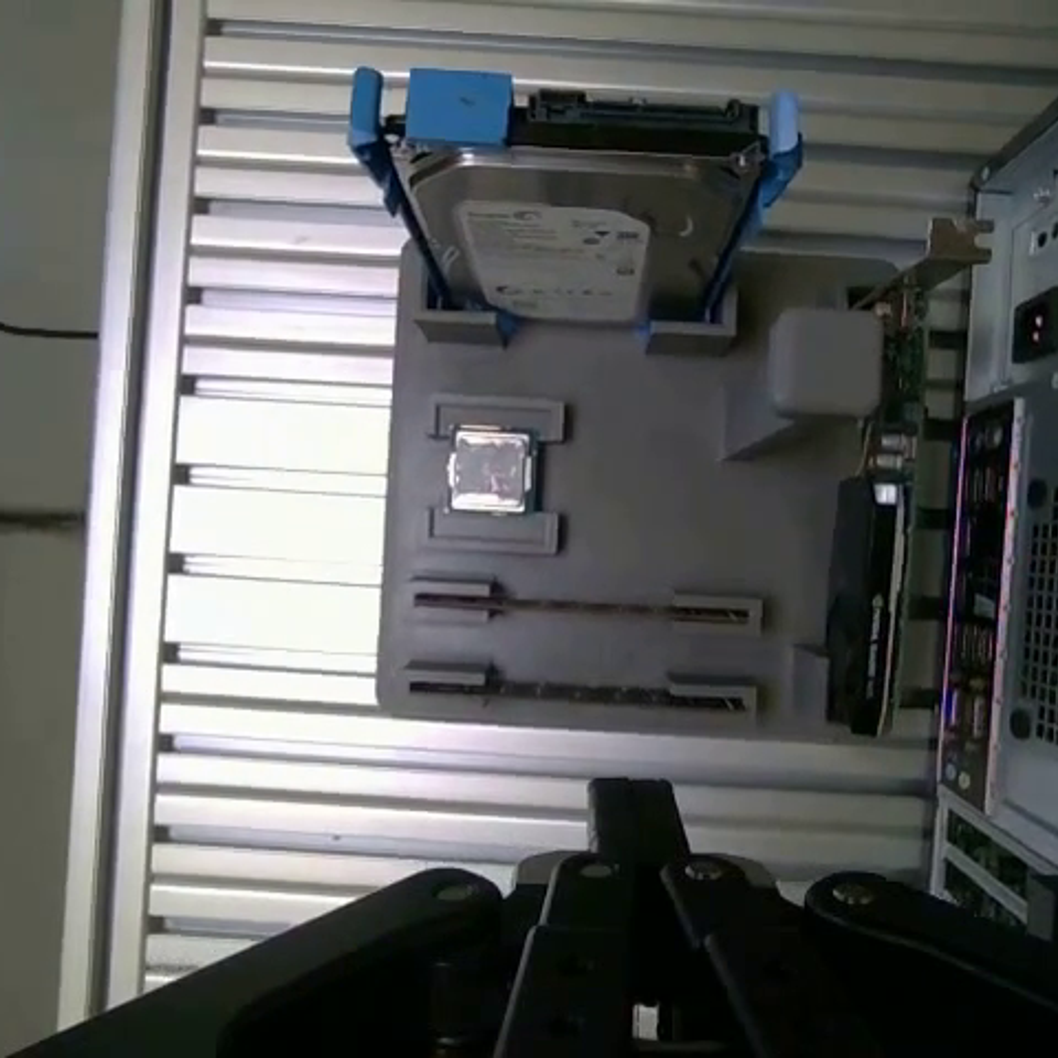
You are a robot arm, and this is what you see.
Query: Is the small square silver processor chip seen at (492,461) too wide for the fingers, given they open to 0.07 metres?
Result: Nope
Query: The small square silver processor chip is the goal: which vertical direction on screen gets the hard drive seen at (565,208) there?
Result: Down
